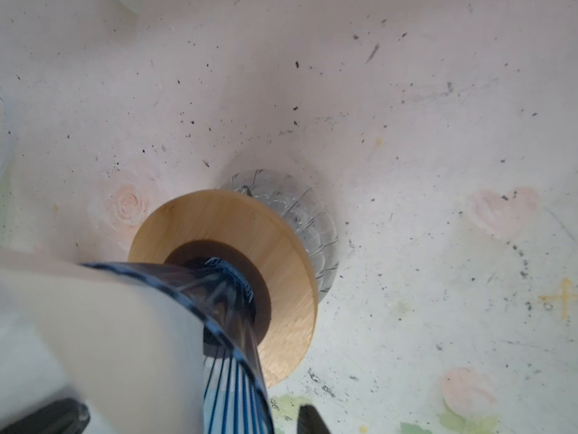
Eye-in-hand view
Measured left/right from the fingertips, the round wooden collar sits 1.5 cm to the left.
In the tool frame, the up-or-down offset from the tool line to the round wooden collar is 3.5 cm up.
